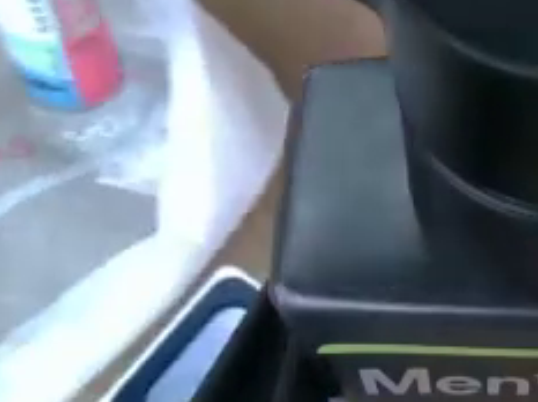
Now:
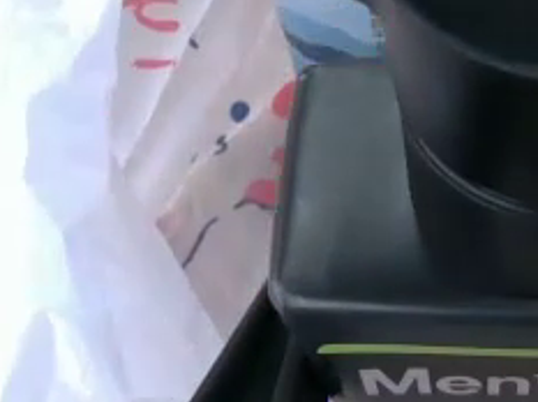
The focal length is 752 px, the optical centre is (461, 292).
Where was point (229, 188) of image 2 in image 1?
out of view
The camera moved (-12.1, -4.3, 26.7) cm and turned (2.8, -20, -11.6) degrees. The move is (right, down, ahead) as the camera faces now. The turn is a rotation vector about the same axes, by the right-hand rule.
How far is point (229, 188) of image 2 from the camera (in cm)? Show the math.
In image 1: out of view, so can't triangulate
Depth by eye ≈ 22.2 cm
